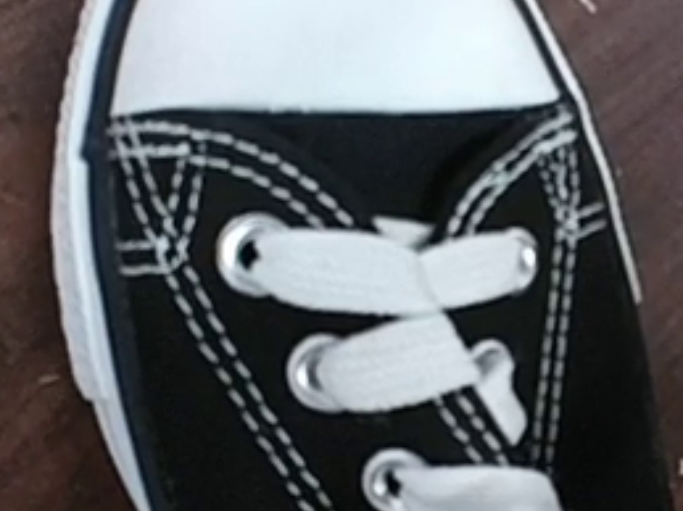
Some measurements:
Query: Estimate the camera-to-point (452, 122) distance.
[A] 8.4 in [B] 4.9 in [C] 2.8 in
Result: [B]
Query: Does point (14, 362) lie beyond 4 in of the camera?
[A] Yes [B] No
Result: [A]
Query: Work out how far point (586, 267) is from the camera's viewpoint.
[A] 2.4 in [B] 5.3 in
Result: [B]
